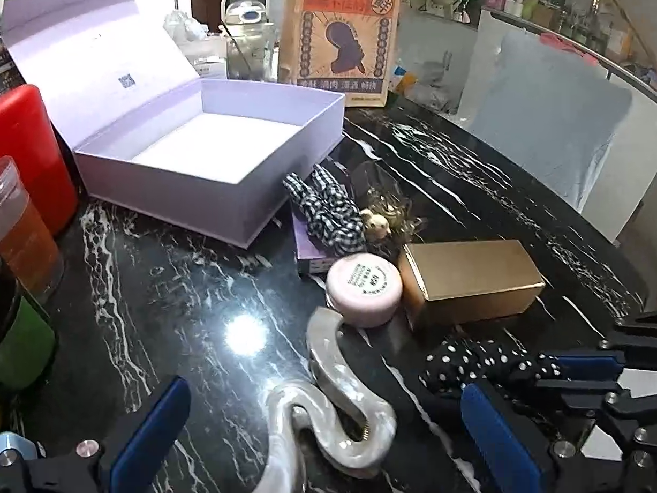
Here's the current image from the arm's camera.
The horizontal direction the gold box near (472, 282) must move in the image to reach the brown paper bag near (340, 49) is left.
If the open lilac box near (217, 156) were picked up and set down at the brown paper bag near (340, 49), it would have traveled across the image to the right.
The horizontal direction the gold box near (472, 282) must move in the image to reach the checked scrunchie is left.
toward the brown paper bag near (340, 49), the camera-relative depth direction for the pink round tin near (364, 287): farther
